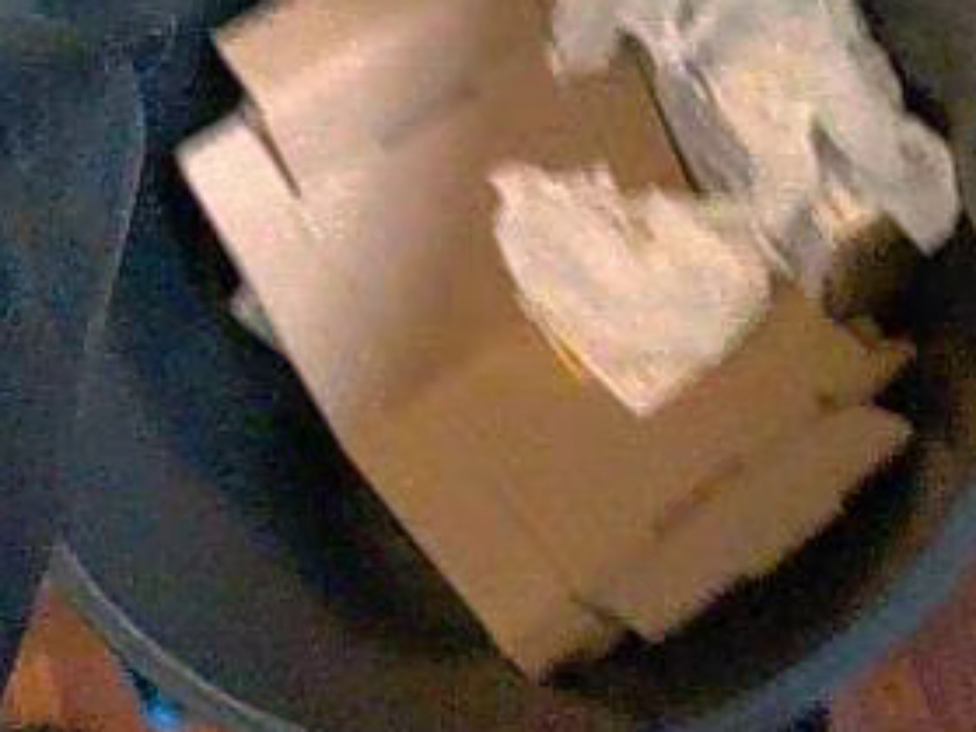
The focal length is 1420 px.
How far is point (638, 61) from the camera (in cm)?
50.9
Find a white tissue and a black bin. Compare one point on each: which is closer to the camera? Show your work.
White tissue: pixel (645, 285), depth ~ 51.2 cm
Black bin: pixel (239, 506), depth ~ 46.3 cm
Compare the depths: 46.3 < 51.2
Answer: black bin
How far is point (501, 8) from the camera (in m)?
0.499
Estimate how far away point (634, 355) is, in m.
0.510
